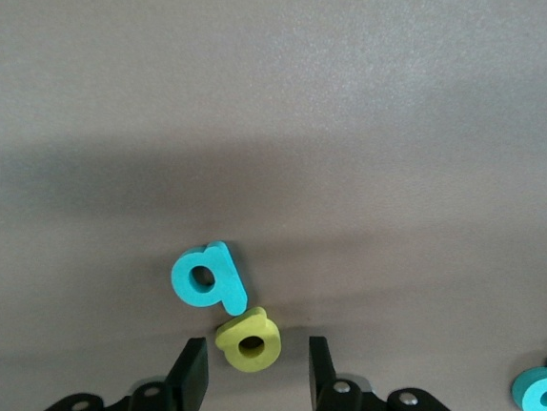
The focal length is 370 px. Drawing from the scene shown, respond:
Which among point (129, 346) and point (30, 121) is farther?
point (129, 346)

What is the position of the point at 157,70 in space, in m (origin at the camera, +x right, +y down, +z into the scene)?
(-0.042, -0.049, 0.135)

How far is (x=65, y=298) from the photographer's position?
0.15 m

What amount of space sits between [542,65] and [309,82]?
0.09 metres

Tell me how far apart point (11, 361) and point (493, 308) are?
0.22 meters

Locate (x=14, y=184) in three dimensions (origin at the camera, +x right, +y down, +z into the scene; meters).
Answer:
(-0.099, -0.008, 0.143)

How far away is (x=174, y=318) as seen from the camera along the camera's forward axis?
0.16m

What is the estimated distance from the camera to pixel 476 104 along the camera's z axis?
14.1 cm

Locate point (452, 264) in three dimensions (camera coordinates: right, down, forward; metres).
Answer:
(0.078, 0.026, 0.157)

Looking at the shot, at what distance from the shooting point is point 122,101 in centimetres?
13.7

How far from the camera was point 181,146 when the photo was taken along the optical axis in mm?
141

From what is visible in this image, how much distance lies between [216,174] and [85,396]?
8.5 centimetres

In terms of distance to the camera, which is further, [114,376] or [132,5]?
[114,376]

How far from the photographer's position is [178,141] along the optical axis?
14.1 cm

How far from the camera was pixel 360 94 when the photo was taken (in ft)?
0.46

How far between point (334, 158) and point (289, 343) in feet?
0.28

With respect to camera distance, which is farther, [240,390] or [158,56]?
[240,390]

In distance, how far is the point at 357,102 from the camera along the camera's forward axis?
14.0 centimetres

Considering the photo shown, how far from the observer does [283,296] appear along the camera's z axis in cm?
15.8

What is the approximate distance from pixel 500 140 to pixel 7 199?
0.20 metres

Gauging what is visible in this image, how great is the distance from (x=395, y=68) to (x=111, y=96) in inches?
4.14
